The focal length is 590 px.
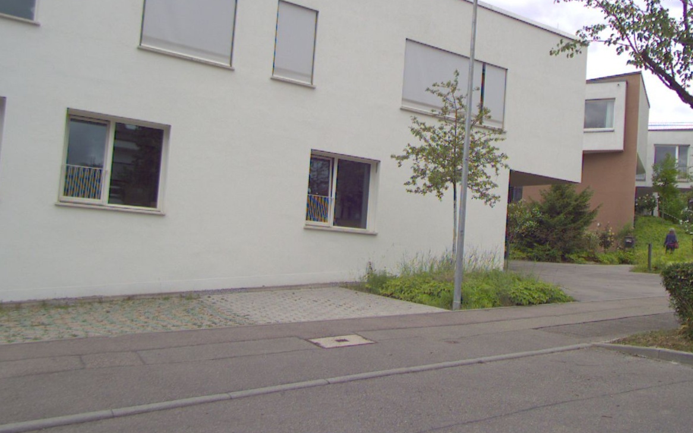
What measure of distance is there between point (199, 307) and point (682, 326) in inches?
287

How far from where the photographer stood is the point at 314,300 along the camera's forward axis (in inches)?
435

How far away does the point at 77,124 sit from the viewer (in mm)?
12042

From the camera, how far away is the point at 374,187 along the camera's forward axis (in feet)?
51.2

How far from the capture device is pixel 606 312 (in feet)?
33.5

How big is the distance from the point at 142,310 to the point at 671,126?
42841mm

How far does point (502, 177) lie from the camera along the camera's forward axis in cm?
1787

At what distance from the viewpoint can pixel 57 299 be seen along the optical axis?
1124 cm

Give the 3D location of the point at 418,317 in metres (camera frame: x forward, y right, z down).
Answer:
(9.25, 1.14, 1.53)

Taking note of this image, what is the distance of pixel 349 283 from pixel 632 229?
25748 mm

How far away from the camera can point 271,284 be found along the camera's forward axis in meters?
13.3

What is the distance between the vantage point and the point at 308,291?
40.1ft

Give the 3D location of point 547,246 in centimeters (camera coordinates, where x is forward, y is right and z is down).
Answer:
(2637, 910, 129)

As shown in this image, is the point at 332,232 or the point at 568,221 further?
the point at 568,221

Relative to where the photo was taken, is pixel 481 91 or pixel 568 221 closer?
pixel 481 91

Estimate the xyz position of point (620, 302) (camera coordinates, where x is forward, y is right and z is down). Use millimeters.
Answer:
(11248, 5273, 1601)

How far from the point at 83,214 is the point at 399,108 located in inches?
329

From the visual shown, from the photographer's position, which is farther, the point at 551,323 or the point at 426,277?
the point at 426,277

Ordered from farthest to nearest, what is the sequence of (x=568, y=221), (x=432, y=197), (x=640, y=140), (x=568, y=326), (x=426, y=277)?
(x=640, y=140)
(x=568, y=221)
(x=432, y=197)
(x=426, y=277)
(x=568, y=326)

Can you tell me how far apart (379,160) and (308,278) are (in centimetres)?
358

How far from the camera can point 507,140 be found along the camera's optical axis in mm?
18014

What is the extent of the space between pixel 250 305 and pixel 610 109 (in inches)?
1054

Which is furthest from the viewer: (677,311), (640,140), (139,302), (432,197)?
(640,140)
